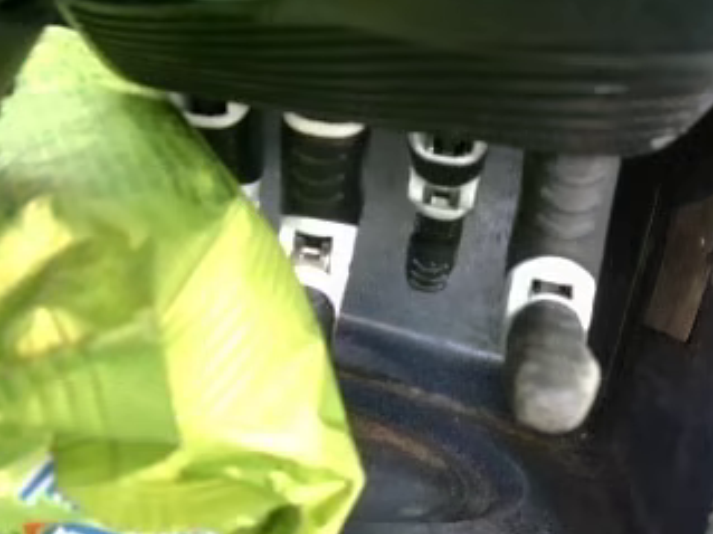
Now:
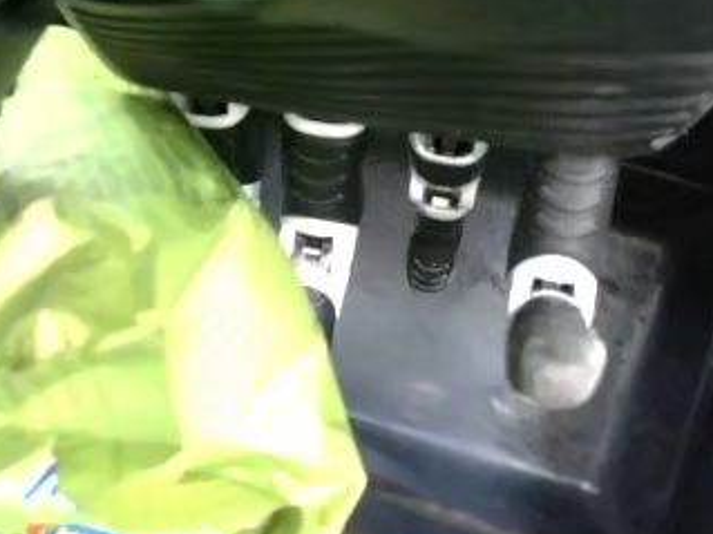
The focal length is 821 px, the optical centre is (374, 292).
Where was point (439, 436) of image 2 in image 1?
[419, 334]
